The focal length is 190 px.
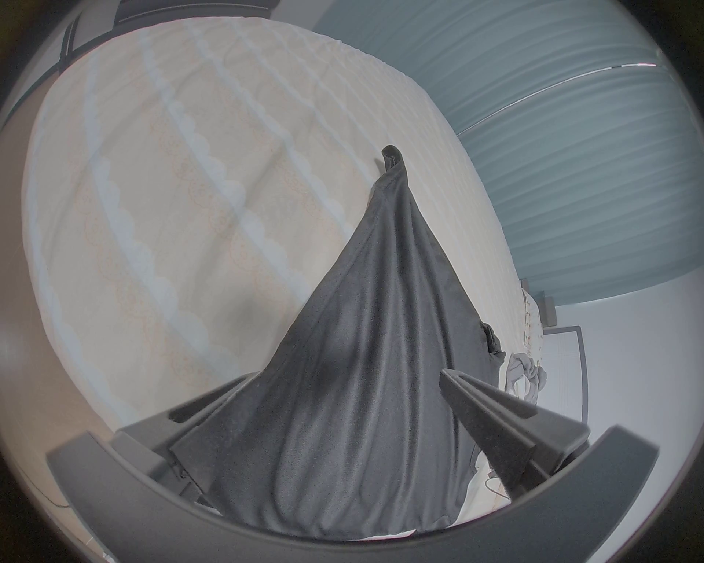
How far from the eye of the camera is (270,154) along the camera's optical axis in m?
0.141

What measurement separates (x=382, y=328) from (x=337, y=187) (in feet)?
0.486

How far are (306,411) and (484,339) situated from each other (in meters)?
0.413

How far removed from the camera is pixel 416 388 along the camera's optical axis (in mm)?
197

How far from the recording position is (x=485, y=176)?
110.7 cm

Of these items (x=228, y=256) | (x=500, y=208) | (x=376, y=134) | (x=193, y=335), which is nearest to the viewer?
(x=193, y=335)

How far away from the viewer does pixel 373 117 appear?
0.880ft

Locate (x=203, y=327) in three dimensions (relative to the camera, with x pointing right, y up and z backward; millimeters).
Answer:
(-91, -28, -97)

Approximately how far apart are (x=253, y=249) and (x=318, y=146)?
13.8 centimetres

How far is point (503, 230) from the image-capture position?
1237mm

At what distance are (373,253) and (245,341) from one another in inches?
5.42

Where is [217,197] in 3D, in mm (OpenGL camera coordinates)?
(-95, 60, -112)

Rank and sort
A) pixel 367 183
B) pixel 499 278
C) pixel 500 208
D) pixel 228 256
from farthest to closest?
1. pixel 500 208
2. pixel 499 278
3. pixel 367 183
4. pixel 228 256

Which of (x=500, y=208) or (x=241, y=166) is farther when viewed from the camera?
(x=500, y=208)

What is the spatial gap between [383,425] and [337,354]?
0.318ft

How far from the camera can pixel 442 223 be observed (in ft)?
1.073

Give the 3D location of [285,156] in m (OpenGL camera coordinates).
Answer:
(-0.061, 0.114, -0.150)

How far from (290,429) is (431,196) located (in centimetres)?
39.0

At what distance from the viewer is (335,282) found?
6.19 inches

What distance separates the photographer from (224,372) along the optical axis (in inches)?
3.93

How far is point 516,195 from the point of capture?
3.400 ft

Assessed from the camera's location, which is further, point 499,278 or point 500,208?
point 500,208

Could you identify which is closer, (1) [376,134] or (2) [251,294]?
(2) [251,294]
